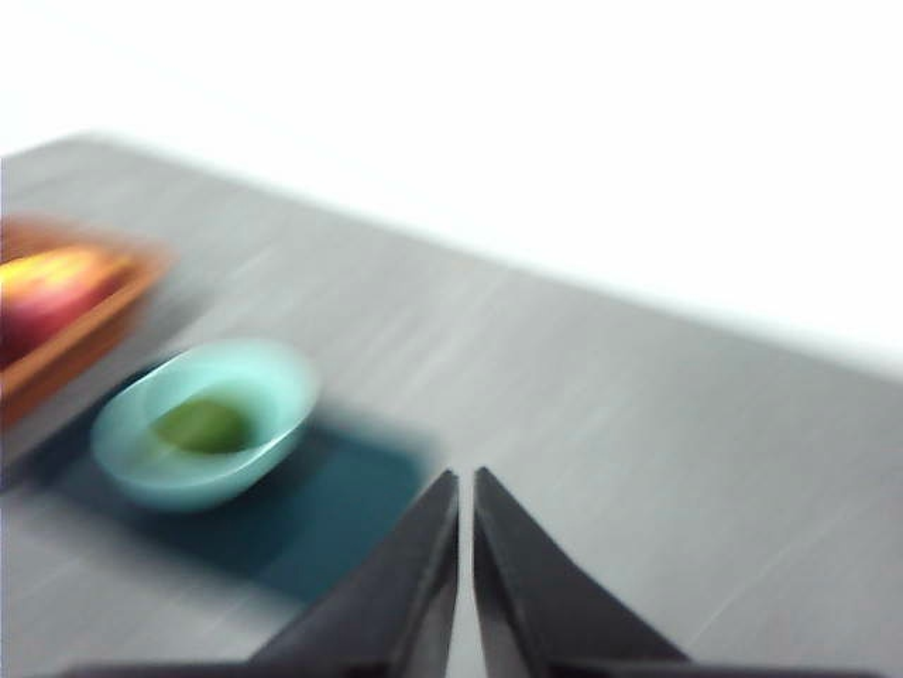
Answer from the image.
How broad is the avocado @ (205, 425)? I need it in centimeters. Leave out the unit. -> 4.1
